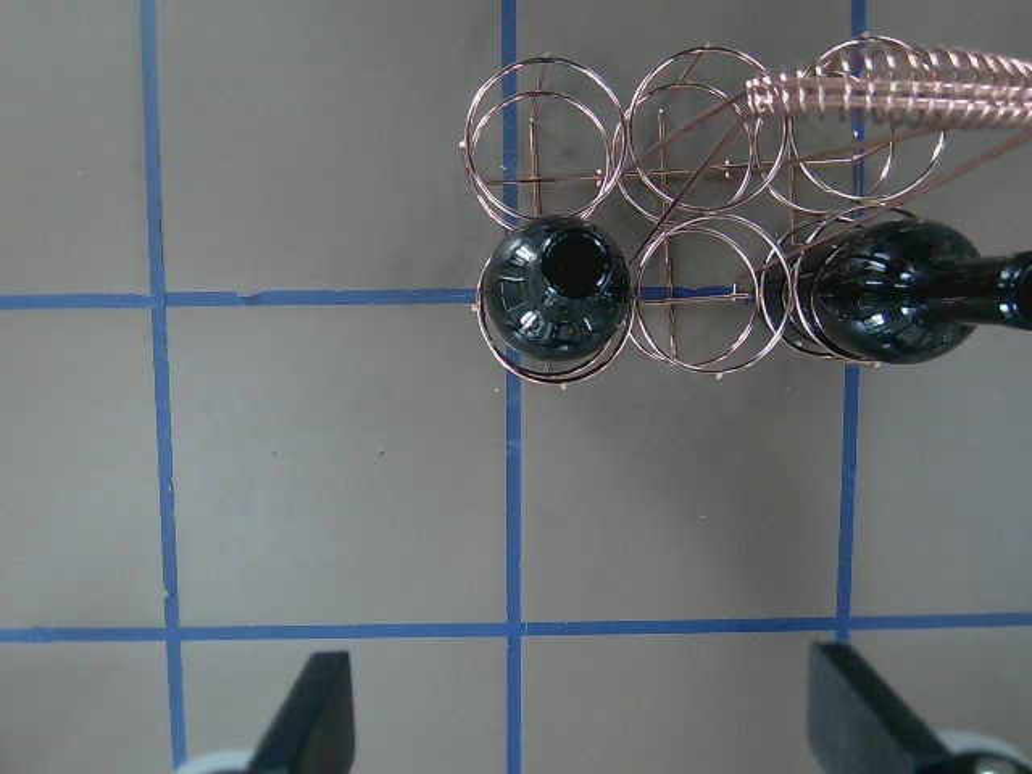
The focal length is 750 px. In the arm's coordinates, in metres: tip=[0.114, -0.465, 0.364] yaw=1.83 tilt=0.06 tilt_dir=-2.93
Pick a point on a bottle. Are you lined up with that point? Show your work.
Bottle: pixel (557, 278)
Spot straight below the gripper: (537, 452)
Offset right in the image ≈ 0.002 m
Offset up in the image ≈ 0.094 m
Image right, in the arm's axes = (cos(yaw), sin(yaw)) = (cos(1.83), sin(1.83)) = (-0.256, 0.967)
Image up, in the arm's axes = (-sin(yaw), cos(yaw)) = (-0.967, -0.256)
Move = offset right · image right + offset up · image up = 0.002 · (-0.256, 0.967) + 0.094 · (-0.967, -0.256) = (-0.091, -0.022) m
New position = tip + move = (0.114, -0.465) + (-0.091, -0.022) = (0.023, -0.487) m
Distance to move = √((-0.091)² + (-0.022)²) = 0.094 m
Lined up (within 0.02 m)? 0.094 ≥ 0.02, so no
